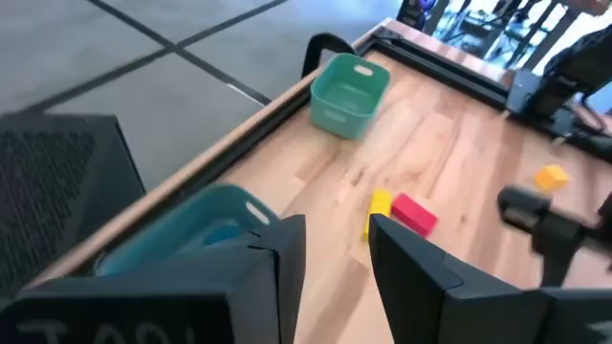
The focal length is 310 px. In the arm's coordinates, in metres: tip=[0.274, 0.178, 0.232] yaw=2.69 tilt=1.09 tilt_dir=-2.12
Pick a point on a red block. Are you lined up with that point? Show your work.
Red block: pixel (412, 214)
Spot straight below the gripper: below the image
Error right in the image ≈ 0.168 m
Error up in the image ≈ 0.175 m
Image right, in the arm's axes = (cos(yaw), sin(yaw)) = (cos(2.69), sin(2.69)) = (-0.900, 0.436)
Image up, in the arm's axes = (-sin(yaw), cos(yaw)) = (-0.436, -0.900)
Move = error right · image right + error up · image up = 0.168 · (-0.900, 0.436) + 0.175 · (-0.436, -0.900) = (-0.227, -0.084) m
New position = tip + move = (0.274, 0.178) + (-0.227, -0.084) = (0.047, 0.094) m
Distance to move = √((-0.227)² + (-0.084)²) = 0.242 m
Lined up (within 0.02 m)? 0.242 ≥ 0.02, so no
